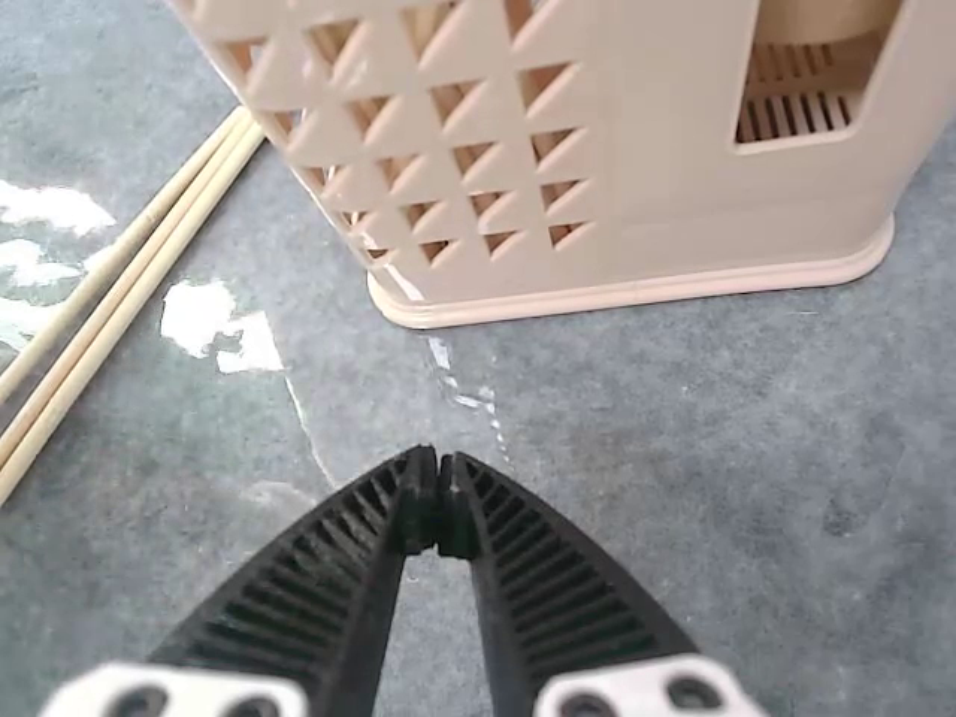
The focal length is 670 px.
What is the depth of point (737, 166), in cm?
13.9
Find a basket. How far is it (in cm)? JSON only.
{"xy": [672, 196], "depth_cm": 14.7}
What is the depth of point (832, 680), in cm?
14.3
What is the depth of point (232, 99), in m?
0.257
